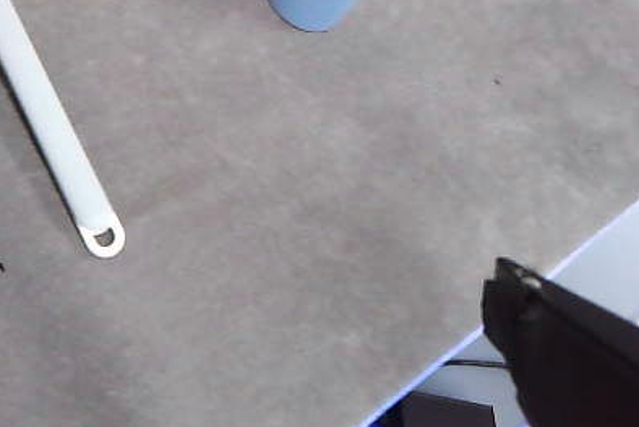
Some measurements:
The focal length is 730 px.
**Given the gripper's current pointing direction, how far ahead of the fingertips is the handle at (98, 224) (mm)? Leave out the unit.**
213

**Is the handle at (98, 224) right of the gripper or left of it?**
left

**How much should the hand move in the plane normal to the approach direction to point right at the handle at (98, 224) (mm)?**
left by 72; down by 97

